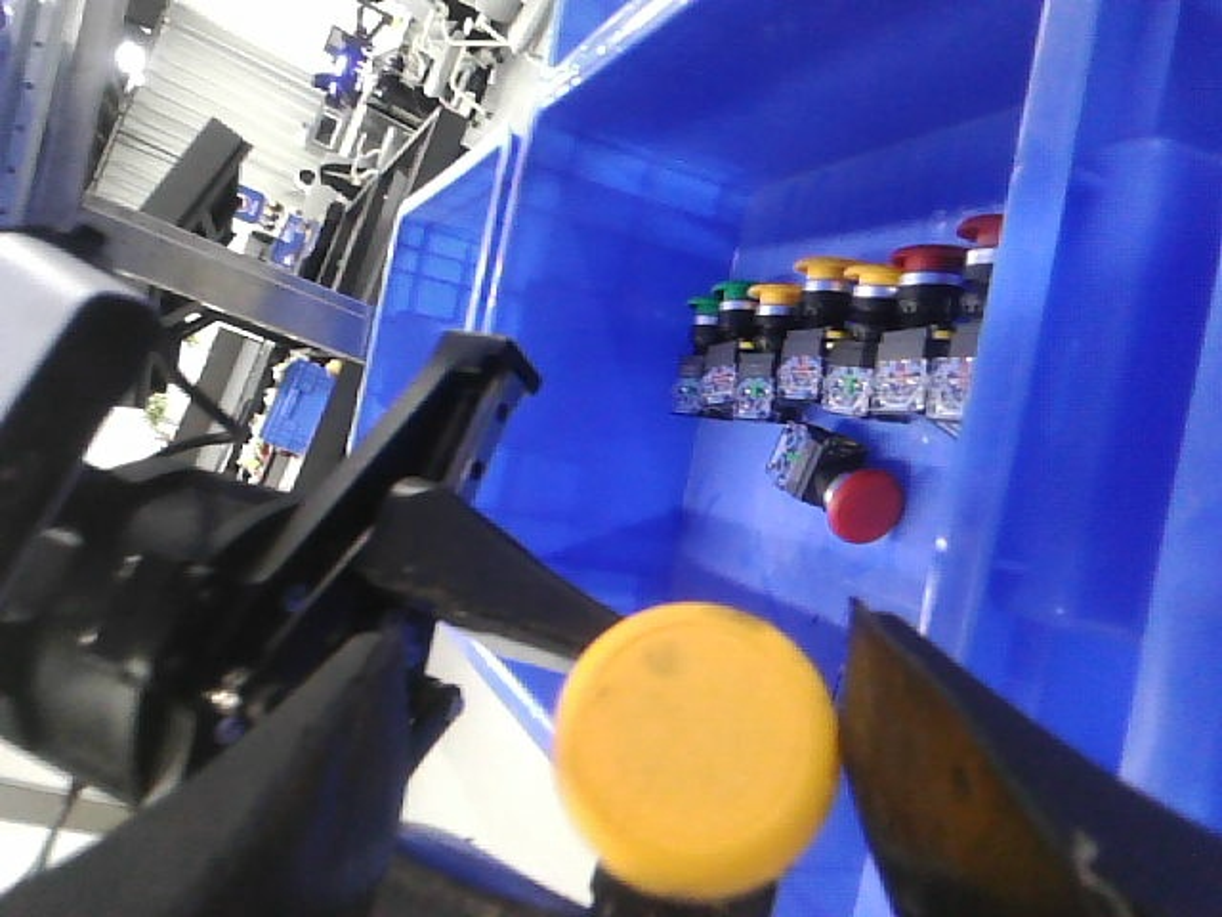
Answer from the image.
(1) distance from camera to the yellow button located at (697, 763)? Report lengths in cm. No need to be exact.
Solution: About 11 cm.
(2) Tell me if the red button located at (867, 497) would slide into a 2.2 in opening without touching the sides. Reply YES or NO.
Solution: YES
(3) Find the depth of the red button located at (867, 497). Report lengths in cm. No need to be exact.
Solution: The depth is 44 cm.
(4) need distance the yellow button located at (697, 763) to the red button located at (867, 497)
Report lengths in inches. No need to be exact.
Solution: About 14 in, straight-line.
